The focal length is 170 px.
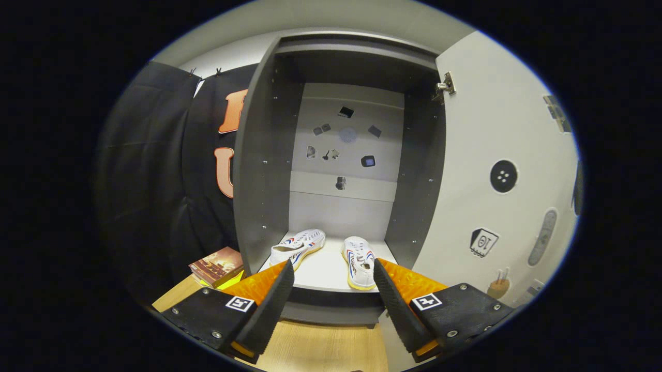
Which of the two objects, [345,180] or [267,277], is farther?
[345,180]

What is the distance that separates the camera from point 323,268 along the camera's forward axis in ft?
1.150

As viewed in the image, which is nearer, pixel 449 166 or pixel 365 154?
pixel 449 166

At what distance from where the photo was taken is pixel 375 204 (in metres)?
0.533

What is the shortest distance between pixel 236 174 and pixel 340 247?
1.162 ft

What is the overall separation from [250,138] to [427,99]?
1.259ft

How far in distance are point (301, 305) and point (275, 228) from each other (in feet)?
0.919

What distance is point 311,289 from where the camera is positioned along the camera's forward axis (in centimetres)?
28.8

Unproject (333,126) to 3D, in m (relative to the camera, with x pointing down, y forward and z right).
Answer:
(-0.241, 0.499, -0.009)

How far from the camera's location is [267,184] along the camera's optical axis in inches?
13.86

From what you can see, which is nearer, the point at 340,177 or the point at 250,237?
the point at 250,237

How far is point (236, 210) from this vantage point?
0.246 m

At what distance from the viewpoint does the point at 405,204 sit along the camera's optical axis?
423mm

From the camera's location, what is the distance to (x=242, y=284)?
3.67 inches

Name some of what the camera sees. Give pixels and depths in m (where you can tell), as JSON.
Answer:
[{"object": "wooden counter", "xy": [320, 346]}, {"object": "shoe cabinet", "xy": [261, 155], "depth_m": 0.304}, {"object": "cabinet door", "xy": [496, 155]}]

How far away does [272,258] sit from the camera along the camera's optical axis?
310mm

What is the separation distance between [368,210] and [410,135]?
0.296 meters

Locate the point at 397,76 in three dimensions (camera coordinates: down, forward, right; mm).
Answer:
(-363, 332, 168)
